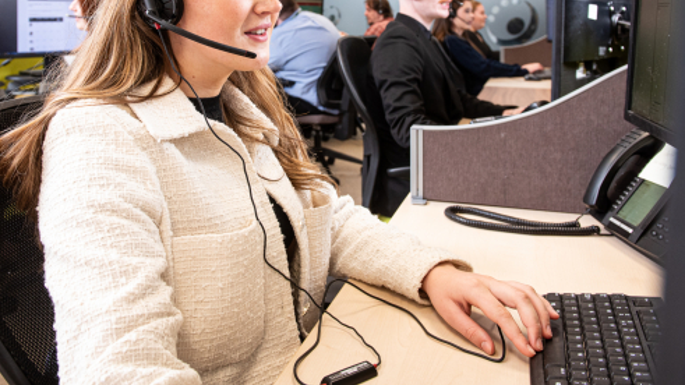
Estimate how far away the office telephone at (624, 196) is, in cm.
110.8
